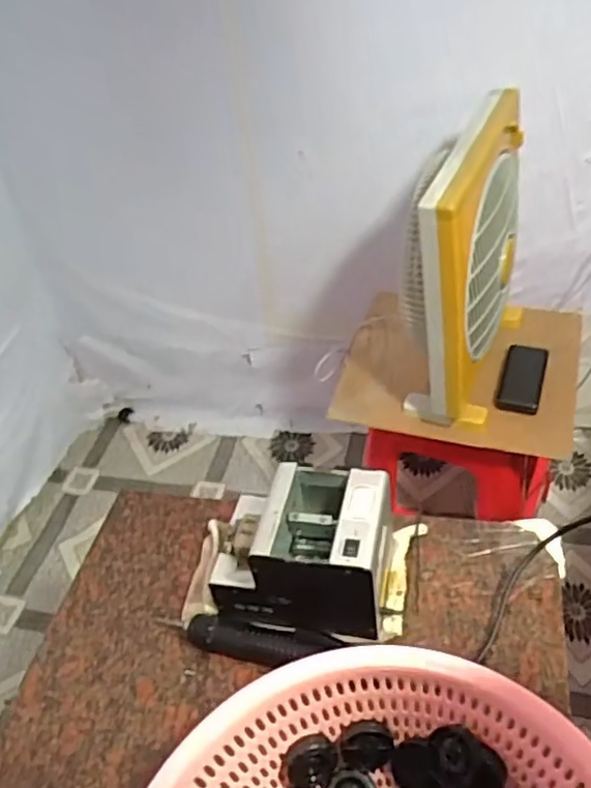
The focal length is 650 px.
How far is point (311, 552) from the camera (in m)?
0.65
